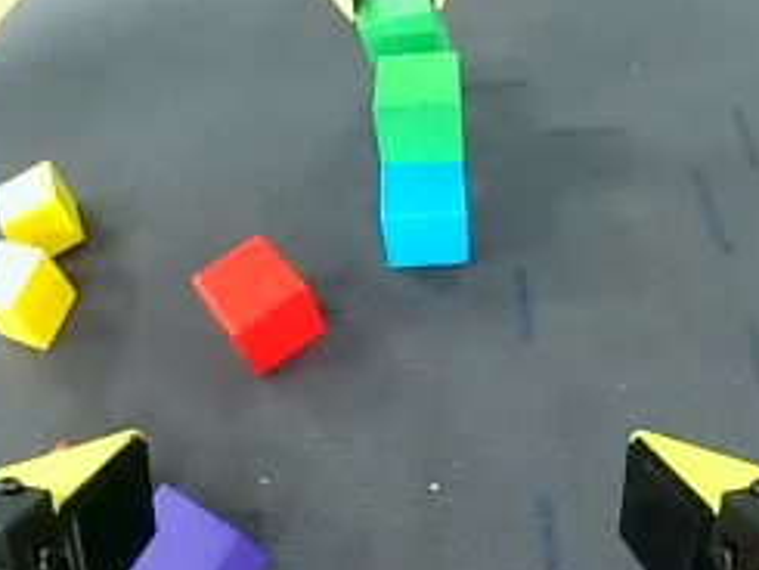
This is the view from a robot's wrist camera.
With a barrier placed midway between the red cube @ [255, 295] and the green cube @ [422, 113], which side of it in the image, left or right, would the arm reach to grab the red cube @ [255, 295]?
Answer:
left
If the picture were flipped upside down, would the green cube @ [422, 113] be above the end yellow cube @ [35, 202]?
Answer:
no
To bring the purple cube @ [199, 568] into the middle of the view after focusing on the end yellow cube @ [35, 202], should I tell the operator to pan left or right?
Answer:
right
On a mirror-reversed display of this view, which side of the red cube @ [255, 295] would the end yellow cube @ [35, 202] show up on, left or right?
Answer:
right
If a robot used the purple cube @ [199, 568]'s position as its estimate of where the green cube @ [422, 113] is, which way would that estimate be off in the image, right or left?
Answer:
left
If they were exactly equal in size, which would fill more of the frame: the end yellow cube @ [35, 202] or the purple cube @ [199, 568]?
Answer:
the purple cube
